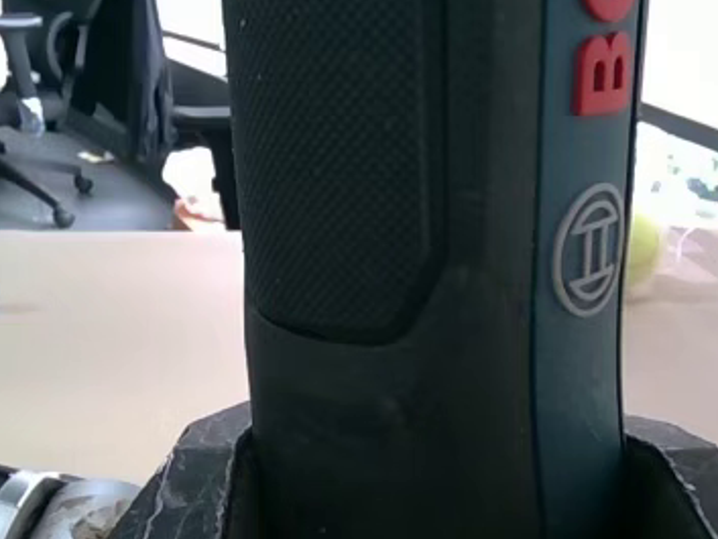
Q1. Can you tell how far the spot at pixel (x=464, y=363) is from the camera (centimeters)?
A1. Maybe 6.4 cm.

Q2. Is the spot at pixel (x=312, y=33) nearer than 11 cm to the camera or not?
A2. Yes

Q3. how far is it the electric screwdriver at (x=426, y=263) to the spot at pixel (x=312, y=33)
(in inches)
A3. Around 0.8 in.

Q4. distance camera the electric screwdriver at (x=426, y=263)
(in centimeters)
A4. I'd say 6.3 cm.

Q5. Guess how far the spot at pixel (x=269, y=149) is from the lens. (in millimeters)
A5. 67 mm, roughly.

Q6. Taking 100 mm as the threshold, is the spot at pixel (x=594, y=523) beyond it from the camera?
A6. No

